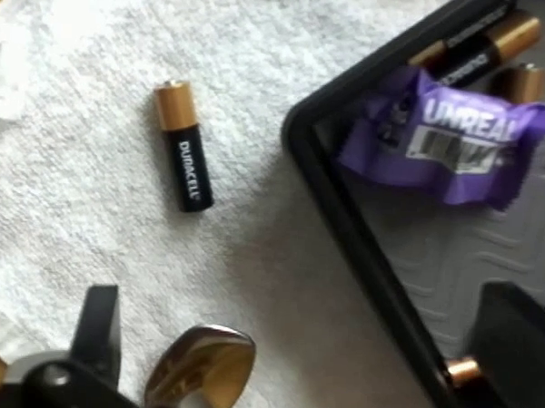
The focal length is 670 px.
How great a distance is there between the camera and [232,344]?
257mm

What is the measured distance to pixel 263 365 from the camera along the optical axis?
0.933 ft

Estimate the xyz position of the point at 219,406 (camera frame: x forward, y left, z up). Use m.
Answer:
(0.271, 0.022, -0.083)

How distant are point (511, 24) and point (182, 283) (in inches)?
5.99

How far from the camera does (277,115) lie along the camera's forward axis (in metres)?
0.255

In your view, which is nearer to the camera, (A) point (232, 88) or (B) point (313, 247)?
(A) point (232, 88)

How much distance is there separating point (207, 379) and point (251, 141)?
0.315 feet

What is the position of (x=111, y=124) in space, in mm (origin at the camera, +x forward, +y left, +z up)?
(244, 60, 30)

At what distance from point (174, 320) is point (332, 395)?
0.259 feet

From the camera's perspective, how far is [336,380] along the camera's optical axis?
293 mm

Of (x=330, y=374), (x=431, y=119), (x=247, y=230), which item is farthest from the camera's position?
(x=330, y=374)

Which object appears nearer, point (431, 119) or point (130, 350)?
point (431, 119)

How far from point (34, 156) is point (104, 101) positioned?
3.3cm

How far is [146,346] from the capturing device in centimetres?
27.1

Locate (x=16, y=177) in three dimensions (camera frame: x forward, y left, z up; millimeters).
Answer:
(238, 95, 10)

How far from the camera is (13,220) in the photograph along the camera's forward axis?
0.799 feet

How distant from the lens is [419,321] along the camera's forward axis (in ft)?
0.940

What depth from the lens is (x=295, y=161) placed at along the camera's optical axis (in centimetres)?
21.0

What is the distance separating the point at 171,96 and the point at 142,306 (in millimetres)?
88

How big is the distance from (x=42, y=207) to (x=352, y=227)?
117 mm

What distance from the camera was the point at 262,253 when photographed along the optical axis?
269mm

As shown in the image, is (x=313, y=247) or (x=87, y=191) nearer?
(x=87, y=191)

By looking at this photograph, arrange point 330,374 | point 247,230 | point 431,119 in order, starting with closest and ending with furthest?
point 431,119, point 247,230, point 330,374
